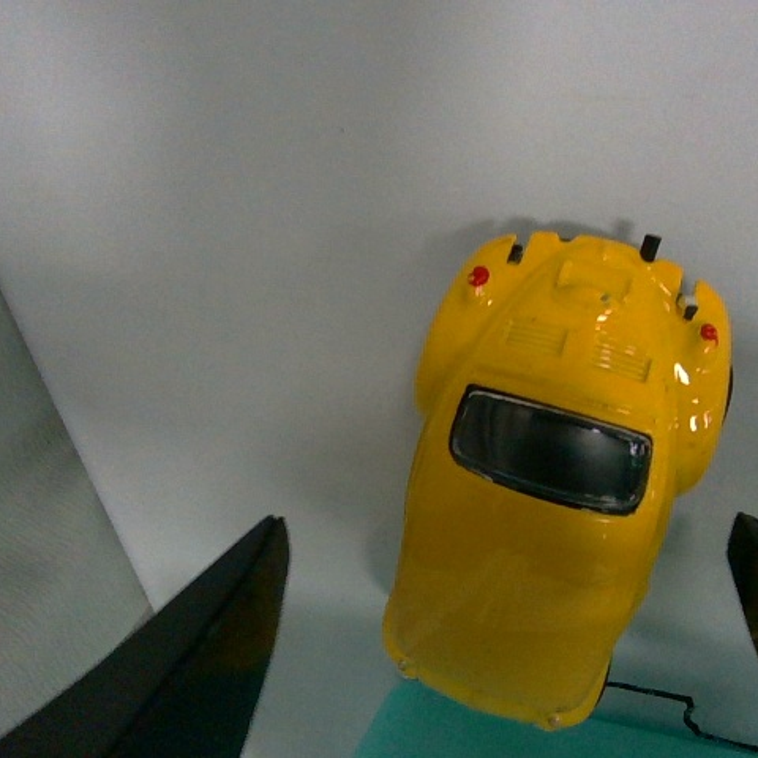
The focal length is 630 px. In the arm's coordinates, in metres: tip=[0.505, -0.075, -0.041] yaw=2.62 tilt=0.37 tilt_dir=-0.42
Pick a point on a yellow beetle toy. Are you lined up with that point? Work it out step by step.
Yellow beetle toy: at (553, 491)
Going straight down, the gripper lands at: (496, 520)
Gap right in the picture ≈ 0.009 m
Gap up in the picture ≈ 0.017 m
Picture right, in the arm's axes = (cos(yaw), sin(yaw)) = (cos(2.62), sin(2.62)) = (-0.867, 0.498)
Picture up, in the arm's axes = (-sin(yaw), cos(yaw)) = (-0.498, -0.867)
Move = gap right × picture right + gap up × picture up = 0.009 × (-0.867, 0.498) + 0.017 × (-0.498, -0.867) = (-0.016, -0.010) m
Target = tip + move = (0.505, -0.075) + (-0.016, -0.010) = (0.489, -0.085) m
Distance to move = √((-0.016)² + (-0.010)²) = 0.019 m
Lined up (within 0.02 m)? 0.019 < 0.02, so yes
